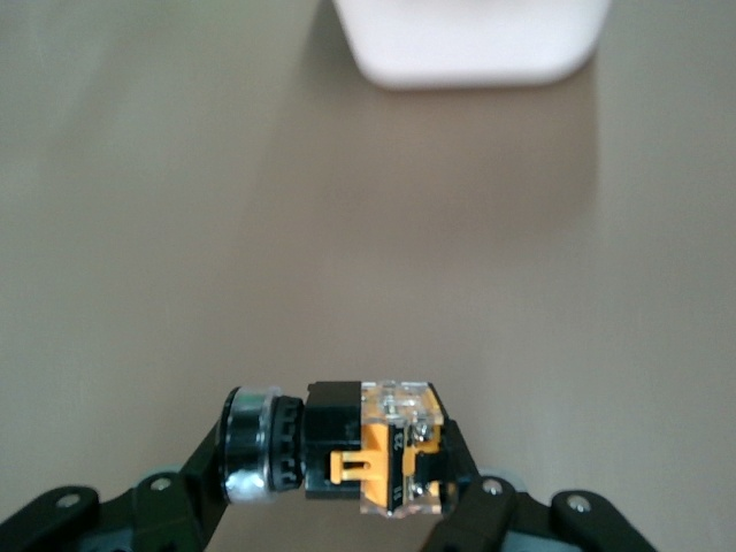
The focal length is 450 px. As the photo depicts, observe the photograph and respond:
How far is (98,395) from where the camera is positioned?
1.019 feet

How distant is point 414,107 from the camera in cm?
36.8

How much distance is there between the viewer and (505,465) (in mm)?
244

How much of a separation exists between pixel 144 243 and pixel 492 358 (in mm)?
286

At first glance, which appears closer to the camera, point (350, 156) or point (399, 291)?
point (399, 291)

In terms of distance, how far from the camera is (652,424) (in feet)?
0.78

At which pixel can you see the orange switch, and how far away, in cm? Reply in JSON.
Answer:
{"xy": [344, 457], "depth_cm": 12.3}

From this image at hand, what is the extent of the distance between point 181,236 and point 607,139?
333 mm

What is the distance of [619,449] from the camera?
0.778 ft

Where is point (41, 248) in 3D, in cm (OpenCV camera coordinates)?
(-28.4, -2.5, 38.1)

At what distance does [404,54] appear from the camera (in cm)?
33.0

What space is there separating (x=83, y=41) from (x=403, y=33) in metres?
0.42

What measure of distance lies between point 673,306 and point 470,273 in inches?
4.74

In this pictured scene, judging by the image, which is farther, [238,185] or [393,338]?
[238,185]

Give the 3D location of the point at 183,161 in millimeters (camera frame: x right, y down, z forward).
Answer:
(-166, -103, 393)

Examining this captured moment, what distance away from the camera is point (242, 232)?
13.65 inches

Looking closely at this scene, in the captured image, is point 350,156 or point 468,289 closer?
point 468,289

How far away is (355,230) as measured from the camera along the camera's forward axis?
328mm
